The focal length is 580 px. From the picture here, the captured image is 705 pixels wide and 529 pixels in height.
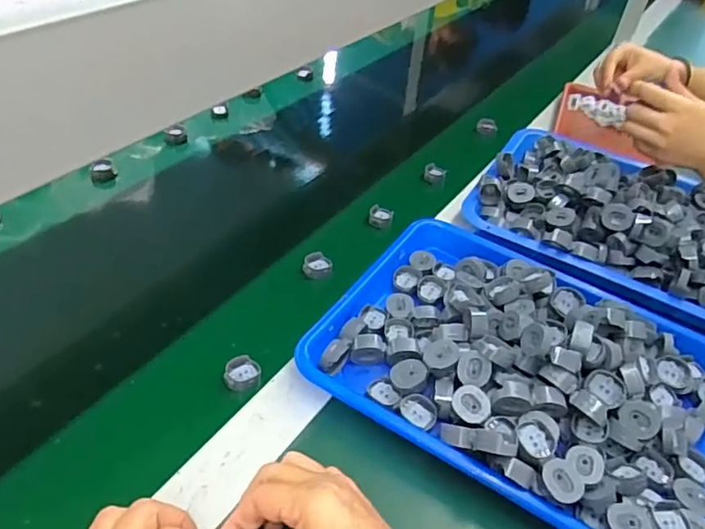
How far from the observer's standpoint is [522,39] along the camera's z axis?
205.2 cm

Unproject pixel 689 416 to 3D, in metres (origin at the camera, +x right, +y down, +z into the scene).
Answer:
(0.266, 0.120, 0.453)

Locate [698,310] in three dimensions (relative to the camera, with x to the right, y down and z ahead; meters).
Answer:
(0.320, 0.042, 0.532)

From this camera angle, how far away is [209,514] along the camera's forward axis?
379mm

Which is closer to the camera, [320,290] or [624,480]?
[624,480]

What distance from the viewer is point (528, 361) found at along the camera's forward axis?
441 mm

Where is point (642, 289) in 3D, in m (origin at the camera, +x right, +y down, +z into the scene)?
(0.276, 0.024, 0.547)

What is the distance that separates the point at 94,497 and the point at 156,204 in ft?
1.899

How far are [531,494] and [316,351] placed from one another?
18.5 centimetres

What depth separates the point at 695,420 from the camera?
1.462 feet

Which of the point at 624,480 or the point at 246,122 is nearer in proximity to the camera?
the point at 624,480

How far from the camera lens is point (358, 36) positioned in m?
1.323

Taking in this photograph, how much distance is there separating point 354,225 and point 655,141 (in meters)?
0.327

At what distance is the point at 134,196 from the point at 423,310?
553 mm

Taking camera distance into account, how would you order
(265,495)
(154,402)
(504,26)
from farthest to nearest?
(504,26) → (154,402) → (265,495)

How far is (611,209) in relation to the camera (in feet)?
1.862

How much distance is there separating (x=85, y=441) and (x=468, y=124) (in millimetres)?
646

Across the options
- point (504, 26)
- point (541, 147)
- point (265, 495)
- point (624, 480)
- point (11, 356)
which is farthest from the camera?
point (504, 26)

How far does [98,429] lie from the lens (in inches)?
17.15

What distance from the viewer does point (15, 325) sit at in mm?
799

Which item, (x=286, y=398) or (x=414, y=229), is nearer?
(x=286, y=398)

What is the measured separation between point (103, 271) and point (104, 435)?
1.640ft

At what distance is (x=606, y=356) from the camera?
44.6cm
